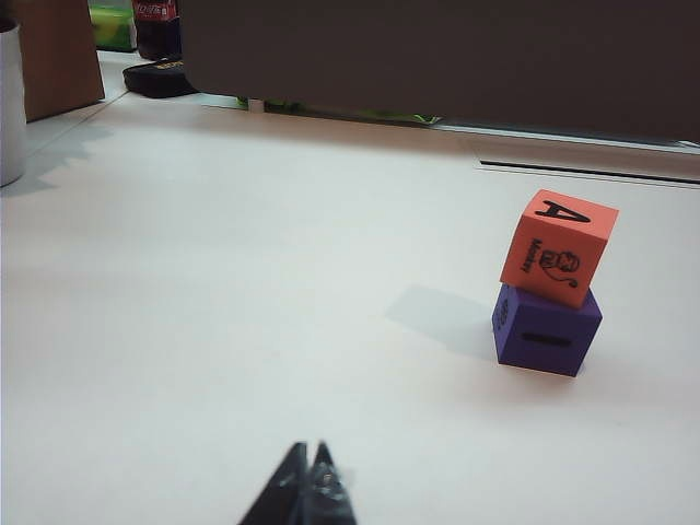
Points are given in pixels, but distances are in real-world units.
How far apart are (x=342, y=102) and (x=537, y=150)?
0.961 feet

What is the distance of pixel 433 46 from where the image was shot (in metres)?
0.691

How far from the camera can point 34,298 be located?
34.2 centimetres

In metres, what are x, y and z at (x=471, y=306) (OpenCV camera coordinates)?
(0.087, 0.033, 0.384)

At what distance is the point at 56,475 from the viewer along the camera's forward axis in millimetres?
236

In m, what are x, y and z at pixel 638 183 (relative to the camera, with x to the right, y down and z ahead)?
(0.363, -0.105, 0.649)

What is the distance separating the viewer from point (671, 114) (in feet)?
2.444

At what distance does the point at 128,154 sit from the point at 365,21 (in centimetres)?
35.6

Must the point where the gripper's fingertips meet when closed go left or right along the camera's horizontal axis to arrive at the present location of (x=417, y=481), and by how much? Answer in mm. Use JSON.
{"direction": "right", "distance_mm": 39}

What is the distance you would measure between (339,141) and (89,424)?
495 mm

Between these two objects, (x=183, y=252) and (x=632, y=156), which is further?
(x=632, y=156)

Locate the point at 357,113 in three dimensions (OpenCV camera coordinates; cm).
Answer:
(-0.3, -22.9, 75.4)

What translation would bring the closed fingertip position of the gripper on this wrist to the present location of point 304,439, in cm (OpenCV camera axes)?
(-2.0, 5.6, 17.2)

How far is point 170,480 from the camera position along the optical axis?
0.240 m

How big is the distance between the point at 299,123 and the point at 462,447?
0.565 metres

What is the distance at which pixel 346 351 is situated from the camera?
1.075 feet

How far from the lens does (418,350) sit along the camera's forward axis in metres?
0.335

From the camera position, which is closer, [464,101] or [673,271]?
[673,271]

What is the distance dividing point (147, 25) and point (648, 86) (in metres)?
0.837

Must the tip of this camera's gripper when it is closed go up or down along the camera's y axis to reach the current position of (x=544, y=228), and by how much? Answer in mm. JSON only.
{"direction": "up", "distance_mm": 59}

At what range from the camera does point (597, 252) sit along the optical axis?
0.938 feet

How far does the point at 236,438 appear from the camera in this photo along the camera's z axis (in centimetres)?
26.4

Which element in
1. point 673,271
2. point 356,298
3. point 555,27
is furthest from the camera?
point 555,27

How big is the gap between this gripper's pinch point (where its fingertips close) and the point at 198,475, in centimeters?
17.7

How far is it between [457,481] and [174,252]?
0.919 feet

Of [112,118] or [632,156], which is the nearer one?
[112,118]

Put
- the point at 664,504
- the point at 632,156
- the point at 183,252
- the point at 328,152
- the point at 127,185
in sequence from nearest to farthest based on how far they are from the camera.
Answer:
the point at 664,504, the point at 183,252, the point at 127,185, the point at 328,152, the point at 632,156
